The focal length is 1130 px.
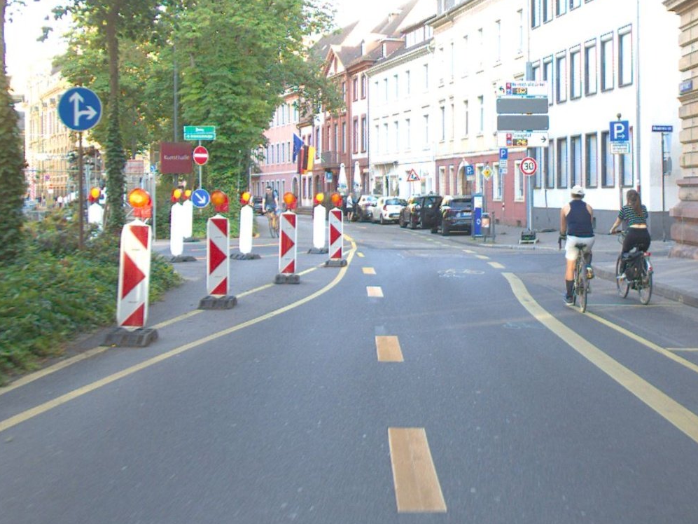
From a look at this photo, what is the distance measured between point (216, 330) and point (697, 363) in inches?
202

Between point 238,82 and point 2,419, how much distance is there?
1318 inches

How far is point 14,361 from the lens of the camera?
9910 millimetres

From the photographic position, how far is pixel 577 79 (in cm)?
4504

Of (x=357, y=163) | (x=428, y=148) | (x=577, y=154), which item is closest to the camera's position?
(x=577, y=154)

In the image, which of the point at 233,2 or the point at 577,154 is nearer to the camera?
the point at 233,2

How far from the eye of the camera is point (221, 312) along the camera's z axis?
1526cm

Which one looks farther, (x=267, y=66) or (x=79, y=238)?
(x=267, y=66)

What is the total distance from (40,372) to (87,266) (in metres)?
5.85

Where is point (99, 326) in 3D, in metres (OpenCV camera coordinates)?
(-2.71, 0.67, 12.76)

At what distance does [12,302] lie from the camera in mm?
10693

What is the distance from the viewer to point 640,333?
41.8 ft

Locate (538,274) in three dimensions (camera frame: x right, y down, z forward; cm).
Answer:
(376, 23, 2234)

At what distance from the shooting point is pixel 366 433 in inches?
287

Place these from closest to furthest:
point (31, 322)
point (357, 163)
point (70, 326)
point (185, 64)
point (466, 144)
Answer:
1. point (31, 322)
2. point (70, 326)
3. point (185, 64)
4. point (466, 144)
5. point (357, 163)

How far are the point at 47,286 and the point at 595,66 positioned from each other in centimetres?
3368

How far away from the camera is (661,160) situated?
37444 mm

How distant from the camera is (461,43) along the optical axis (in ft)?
204

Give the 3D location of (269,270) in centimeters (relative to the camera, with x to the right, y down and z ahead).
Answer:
(-155, 15, 2252)

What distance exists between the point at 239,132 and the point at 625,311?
26788 mm

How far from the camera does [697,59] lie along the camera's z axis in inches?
960

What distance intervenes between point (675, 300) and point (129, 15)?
10322 millimetres

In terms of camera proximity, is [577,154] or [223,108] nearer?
[223,108]
